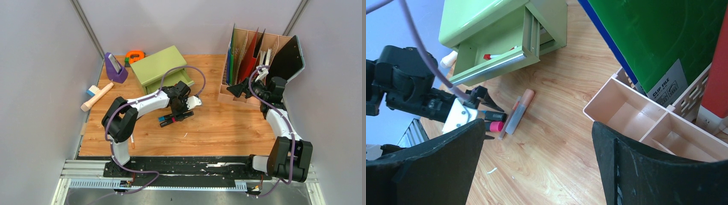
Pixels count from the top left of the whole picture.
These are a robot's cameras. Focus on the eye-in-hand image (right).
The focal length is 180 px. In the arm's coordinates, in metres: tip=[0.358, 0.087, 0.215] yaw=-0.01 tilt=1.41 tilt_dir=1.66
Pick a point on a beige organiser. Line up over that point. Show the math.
Beige organiser: at (639, 116)
Where the gripper would land: (607, 162)
Error right in the image ≈ 0.063 m
Error up in the image ≈ 0.066 m
Image right, in the arm's axes = (cos(yaw), sin(yaw)) = (cos(-0.01), sin(-0.01)) = (1.000, -0.010)
Image up, in the arm's axes = (-sin(yaw), cos(yaw)) = (0.010, 1.000)
Move = error right × image right + error up × image up = 0.063 × (1.000, -0.010) + 0.066 × (0.010, 1.000) = (0.064, 0.065) m
New position = tip + move = (0.358, 0.087) + (0.064, 0.065) = (0.422, 0.152) m
Length of the move = √(0.064² + 0.065²) = 0.091 m
Already lined up (within 0.02 m)? 0.091 ≥ 0.02, so no
